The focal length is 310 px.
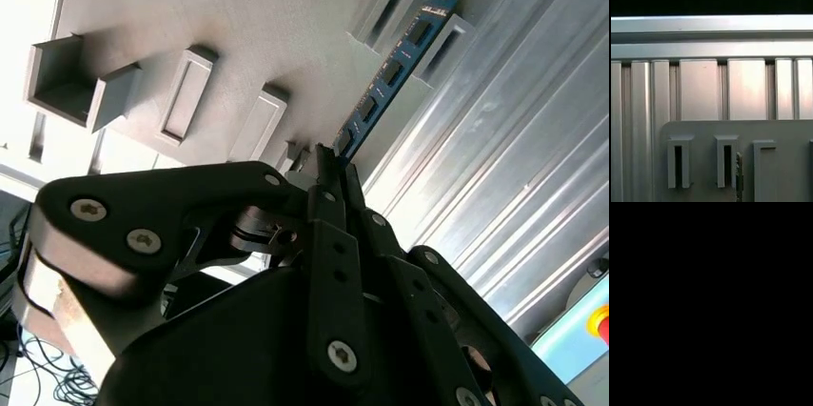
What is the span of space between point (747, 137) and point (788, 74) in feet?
0.21

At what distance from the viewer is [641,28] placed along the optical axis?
0.26 metres

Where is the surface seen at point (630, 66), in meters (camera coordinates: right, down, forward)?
(-0.068, -0.029, 0.264)

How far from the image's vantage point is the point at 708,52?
26.2cm

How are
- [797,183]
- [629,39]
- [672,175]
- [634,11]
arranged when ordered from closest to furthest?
[672,175], [797,183], [629,39], [634,11]

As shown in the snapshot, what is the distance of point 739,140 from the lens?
9.71 inches

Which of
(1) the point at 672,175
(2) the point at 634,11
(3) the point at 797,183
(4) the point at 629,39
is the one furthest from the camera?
(2) the point at 634,11

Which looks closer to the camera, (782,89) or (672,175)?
(672,175)

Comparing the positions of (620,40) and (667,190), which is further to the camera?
(620,40)

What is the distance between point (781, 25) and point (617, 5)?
97.5 centimetres

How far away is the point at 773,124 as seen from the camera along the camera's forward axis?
0.817 feet

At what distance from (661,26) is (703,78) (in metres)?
0.06

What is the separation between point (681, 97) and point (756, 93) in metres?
0.06

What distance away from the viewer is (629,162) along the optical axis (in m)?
0.25

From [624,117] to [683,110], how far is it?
0.160 ft

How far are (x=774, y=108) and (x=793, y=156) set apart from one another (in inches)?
1.68

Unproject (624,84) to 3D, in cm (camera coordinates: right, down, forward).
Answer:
(-7.3, -1.3, 26.1)

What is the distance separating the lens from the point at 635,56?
0.858 feet

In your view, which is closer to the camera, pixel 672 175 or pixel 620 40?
pixel 672 175

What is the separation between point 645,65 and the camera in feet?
0.86

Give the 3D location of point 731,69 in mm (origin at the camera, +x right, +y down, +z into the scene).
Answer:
(16, -26, 260)

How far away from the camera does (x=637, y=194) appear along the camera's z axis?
0.25 meters

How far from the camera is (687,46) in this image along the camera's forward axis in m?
0.26
